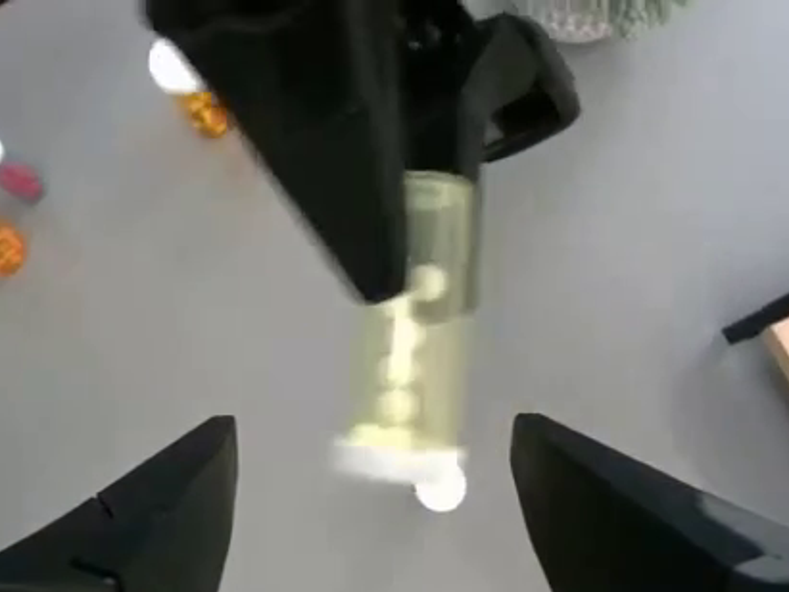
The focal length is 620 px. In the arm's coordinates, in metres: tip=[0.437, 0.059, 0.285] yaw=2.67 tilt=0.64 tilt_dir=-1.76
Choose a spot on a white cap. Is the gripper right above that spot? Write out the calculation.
White cap: at (396, 462)
Going straight down, the gripper lands at: (396, 452)
Error right in the image ≈ 0.000 m
Error up in the image ≈ -0.002 m
Image right, in the arm's axes = (cos(yaw), sin(yaw)) = (cos(2.67), sin(2.67)) = (-0.891, 0.454)
Image up, in the arm's axes = (-sin(yaw), cos(yaw)) = (-0.454, -0.891)
Move = error right × image right + error up × image up = 0.000 × (-0.891, 0.454) + (-0.002) × (-0.454, -0.891) = (0.001, 0.002) m
New position = tip + move = (0.437, 0.059) + (0.001, 0.002) = (0.438, 0.061) m
Distance to move = √(0.001² + 0.002²) = 0.002 m
Lined up (within 0.02 m)? 0.002 < 0.02, so yes
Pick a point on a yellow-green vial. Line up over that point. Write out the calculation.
Yellow-green vial: at (425, 310)
Going straight down, the gripper lands at: (396, 452)
Error right in the image ≈ 0.006 m
Error up in the image ≈ 0.028 m
Image right, in the arm's axes = (cos(yaw), sin(yaw)) = (cos(2.67), sin(2.67)) = (-0.891, 0.454)
Image up, in the arm's axes = (-sin(yaw), cos(yaw)) = (-0.454, -0.891)
Move = error right × image right + error up × image up = 0.006 × (-0.891, 0.454) + 0.028 × (-0.454, -0.891) = (-0.018, -0.022) m
New position = tip + move = (0.437, 0.059) + (-0.018, -0.022) = (0.419, 0.037) m
Distance to move = √((-0.018)² + (-0.022)²) = 0.028 m
Lined up before moving (within 0.02 m)? 0.028 ≥ 0.02, so no
